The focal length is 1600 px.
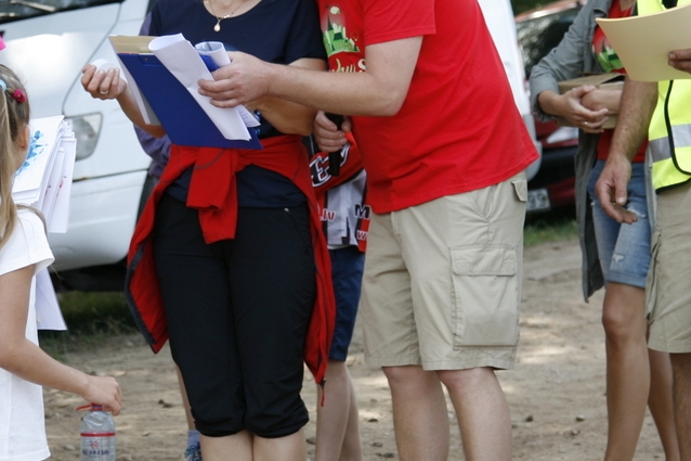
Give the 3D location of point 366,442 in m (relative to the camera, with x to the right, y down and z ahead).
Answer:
(0.08, 0.86, 6.59)

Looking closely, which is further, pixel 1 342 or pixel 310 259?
pixel 310 259

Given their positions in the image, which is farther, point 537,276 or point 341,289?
point 537,276

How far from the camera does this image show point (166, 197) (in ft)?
14.9

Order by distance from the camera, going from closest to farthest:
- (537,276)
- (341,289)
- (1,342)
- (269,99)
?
(1,342)
(269,99)
(341,289)
(537,276)

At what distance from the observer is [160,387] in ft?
24.4

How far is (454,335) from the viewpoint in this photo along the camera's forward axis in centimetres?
434

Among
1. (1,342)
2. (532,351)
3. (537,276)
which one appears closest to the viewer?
(1,342)

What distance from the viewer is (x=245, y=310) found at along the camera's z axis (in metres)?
4.46

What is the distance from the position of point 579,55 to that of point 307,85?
1669 millimetres

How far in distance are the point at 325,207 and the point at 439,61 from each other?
1041 mm

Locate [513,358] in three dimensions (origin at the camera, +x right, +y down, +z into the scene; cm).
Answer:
(45, 34, 436)

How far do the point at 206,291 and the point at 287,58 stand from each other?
0.69 metres

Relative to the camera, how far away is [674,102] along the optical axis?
14.6 ft

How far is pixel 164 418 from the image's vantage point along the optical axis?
687cm

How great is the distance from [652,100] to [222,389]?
4.90 ft

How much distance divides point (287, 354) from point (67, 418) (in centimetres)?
257

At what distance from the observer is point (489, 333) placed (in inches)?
172

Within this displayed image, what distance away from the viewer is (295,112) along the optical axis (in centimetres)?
440

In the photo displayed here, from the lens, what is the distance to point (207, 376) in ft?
14.8

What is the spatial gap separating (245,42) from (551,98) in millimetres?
1312

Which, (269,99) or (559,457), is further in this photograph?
(559,457)

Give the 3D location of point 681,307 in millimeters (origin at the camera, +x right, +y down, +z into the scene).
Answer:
(907, 206, 4413)
